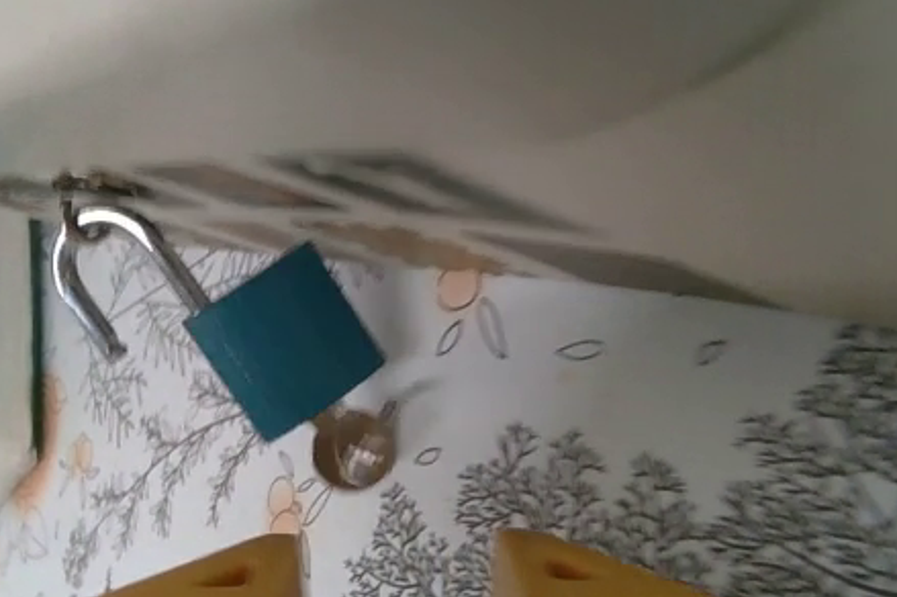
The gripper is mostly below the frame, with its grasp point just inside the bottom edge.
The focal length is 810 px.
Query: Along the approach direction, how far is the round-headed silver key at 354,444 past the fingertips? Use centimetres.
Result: 4.9
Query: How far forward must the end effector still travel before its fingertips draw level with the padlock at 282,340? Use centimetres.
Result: 4.3
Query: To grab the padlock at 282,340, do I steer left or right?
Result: left
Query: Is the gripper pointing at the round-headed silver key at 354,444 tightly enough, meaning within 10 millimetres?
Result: Nope
